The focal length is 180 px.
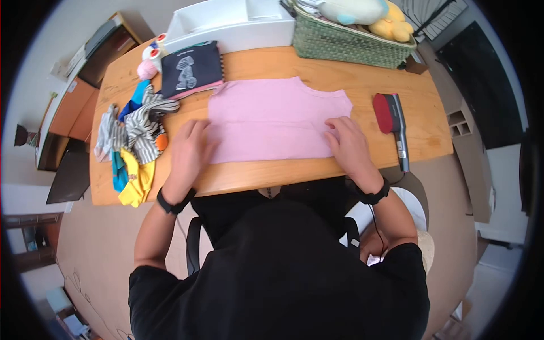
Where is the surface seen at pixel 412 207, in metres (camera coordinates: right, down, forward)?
(0.919, 0.232, 0.806)

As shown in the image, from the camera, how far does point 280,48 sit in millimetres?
438

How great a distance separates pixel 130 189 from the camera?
1.267ft

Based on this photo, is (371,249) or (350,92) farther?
(371,249)

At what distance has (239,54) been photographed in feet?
1.427

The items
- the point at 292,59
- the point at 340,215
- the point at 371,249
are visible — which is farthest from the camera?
the point at 371,249

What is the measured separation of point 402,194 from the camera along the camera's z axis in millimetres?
830

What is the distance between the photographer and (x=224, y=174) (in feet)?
1.393

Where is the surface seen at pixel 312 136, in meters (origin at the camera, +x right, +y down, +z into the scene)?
(0.111, -0.087, 0.422)

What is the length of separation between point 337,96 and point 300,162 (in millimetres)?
213

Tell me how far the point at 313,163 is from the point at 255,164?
14.7 cm

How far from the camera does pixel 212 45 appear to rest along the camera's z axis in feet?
1.175

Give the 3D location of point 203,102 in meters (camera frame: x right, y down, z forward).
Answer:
(-0.179, -0.193, 0.437)

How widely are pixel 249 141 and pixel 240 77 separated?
20.0 cm

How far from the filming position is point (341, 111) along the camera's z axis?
42.7cm

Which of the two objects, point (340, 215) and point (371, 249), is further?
point (371, 249)

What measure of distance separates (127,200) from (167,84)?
13.75 inches

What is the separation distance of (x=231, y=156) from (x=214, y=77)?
0.700 feet

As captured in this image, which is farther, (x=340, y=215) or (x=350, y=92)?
(x=340, y=215)

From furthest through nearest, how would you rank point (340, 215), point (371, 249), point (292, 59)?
point (371, 249)
point (340, 215)
point (292, 59)

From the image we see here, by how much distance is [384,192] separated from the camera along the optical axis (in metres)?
0.317

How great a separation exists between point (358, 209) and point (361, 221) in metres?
0.070

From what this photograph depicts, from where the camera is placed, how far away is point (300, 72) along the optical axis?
0.445m
